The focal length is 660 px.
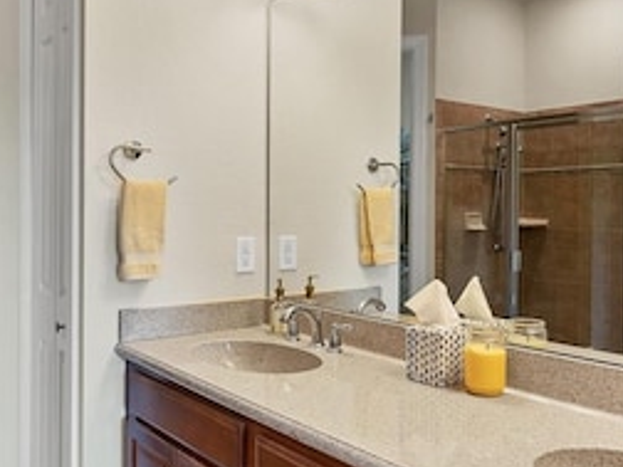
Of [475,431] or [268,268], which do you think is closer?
[475,431]

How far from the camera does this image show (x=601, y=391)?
4.60ft

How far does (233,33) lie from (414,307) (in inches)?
46.3

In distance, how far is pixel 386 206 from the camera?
6.62 ft

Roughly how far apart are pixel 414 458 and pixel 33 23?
2.23m

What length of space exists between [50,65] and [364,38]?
120cm

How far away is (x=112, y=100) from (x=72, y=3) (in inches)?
13.7

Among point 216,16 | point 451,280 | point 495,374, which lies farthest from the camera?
point 216,16

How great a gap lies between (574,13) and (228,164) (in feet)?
3.92

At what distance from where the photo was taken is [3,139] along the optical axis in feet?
8.45

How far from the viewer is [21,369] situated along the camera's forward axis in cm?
258

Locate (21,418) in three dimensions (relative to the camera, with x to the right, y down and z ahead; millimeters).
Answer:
(-1153, 731, 2595)

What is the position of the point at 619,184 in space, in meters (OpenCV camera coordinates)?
(0.67, -0.11, 1.45)

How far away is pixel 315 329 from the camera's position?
82.3 inches

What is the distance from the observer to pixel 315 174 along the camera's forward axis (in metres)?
2.24

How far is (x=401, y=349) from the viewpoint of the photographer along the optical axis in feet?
6.32

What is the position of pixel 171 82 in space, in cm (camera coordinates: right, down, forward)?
(-46, -50, 212)

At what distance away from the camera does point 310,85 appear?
226 centimetres

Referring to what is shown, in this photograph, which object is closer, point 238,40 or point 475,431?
point 475,431

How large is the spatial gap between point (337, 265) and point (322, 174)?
312 millimetres

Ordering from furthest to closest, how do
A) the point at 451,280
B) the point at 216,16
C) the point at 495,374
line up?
1. the point at 216,16
2. the point at 451,280
3. the point at 495,374

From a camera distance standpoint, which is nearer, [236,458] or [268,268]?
[236,458]

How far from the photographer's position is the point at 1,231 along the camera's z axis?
256cm
